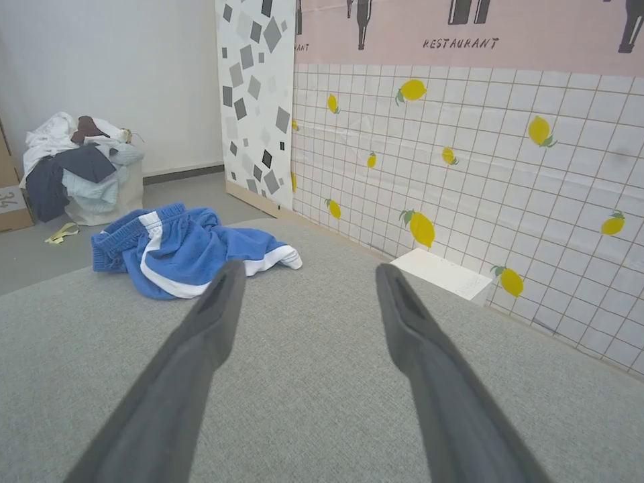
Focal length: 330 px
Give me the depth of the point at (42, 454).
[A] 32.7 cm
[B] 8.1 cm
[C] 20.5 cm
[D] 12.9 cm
C
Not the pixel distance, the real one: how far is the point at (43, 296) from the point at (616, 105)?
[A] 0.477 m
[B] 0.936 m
B
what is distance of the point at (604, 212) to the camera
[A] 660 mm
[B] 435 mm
A
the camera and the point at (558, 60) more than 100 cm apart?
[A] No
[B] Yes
A
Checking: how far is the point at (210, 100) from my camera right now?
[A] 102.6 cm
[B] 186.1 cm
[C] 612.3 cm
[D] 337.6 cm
B
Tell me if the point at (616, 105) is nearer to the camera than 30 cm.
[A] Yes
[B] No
B
